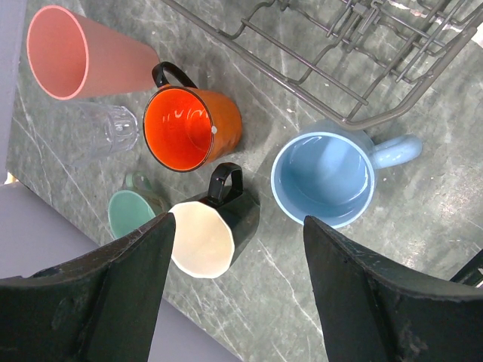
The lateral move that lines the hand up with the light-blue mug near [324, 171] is 0.093 m right.
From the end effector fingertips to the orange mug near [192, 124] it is 0.265 m.
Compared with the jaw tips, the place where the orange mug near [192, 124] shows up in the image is higher.
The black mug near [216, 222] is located 0.139 m from the end effector's fingertips.
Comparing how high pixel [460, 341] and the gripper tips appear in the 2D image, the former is lower.
